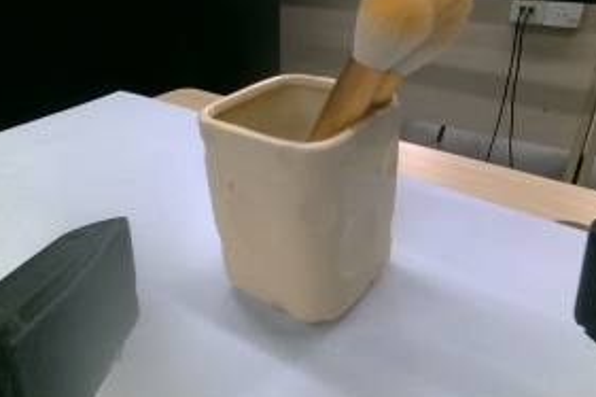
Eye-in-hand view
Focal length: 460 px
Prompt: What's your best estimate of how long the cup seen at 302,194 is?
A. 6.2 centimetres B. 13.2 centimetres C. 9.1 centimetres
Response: B

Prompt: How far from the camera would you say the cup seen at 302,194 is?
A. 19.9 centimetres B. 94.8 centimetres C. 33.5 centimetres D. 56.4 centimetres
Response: A

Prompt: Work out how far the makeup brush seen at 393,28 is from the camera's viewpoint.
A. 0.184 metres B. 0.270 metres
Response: A

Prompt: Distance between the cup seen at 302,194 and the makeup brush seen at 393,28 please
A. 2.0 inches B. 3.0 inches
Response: B

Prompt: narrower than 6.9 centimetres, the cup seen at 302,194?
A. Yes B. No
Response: B

